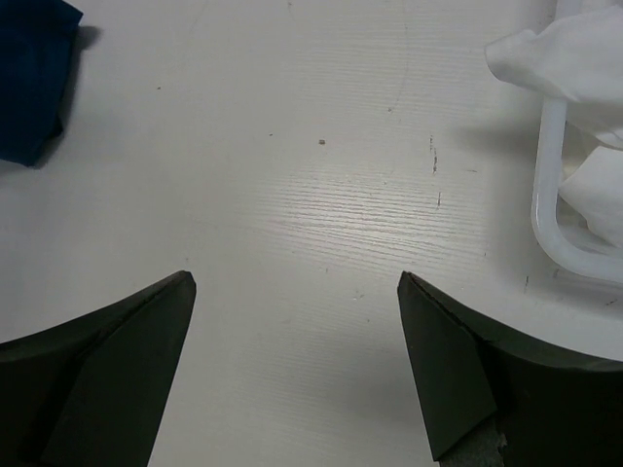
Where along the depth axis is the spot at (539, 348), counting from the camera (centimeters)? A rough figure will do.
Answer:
8 centimeters
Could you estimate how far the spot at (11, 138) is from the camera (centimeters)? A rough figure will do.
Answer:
43 centimeters
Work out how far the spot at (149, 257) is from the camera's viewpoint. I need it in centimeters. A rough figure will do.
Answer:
42 centimeters
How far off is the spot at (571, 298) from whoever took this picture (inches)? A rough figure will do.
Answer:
12 inches
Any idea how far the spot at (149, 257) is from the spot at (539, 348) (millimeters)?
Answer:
406 millimeters
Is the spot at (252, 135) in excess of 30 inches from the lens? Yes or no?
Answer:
no
